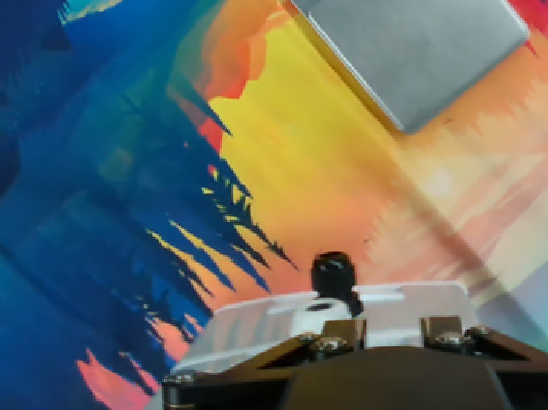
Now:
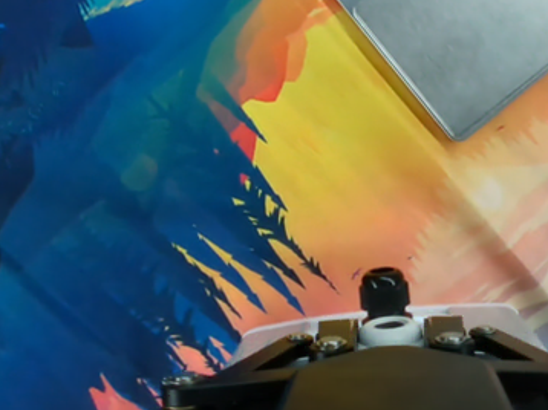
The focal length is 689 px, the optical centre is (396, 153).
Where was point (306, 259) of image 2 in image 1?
[271, 243]
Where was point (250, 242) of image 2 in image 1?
[218, 228]
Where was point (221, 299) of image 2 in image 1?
[193, 279]
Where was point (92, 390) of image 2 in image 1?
[79, 362]
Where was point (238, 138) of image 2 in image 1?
[205, 132]
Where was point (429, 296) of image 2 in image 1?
[384, 275]
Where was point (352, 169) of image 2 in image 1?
[312, 160]
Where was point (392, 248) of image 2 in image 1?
[350, 232]
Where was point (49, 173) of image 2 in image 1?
[34, 166]
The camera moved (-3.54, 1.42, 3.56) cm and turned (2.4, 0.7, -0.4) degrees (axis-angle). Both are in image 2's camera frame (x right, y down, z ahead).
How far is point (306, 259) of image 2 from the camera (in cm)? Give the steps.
Match in image 1: (271, 243)
Lens distortion: small
Without the rotation = (271, 243) rotated by (-2.4, -0.7, 0.4) degrees = (261, 272)
Disparity in x = 261 - 306 = -45 px
Pixels from centre = 261 - 396 = -135 px
Depth = (focal length · move right - pixels from centre · move ahead) / disparity = (689 · (-3.54) - (-135) · 3.56) / (-45) = (-2439.06 - (-480.6)) / (-45) = -1958.46 / (-45) = 43.5 cm
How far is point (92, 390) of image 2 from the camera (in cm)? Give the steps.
Match in image 1: (79, 362)
Lens distortion: small
Without the rotation = (79, 362) rotated by (-2.4, -0.7, 0.4) degrees = (63, 393)
Disparity in x = 63 - 92 = -29 px
Pixels from centre = 63 - 396 = -333 px
Depth = (focal length · move right - pixels from centre · move ahead) / disparity = (689 · (-3.54) - (-333) · 3.56) / (-29) = (-2439.06 - (-1185.48)) / (-29) = -1253.58 / (-29) = 43.2 cm
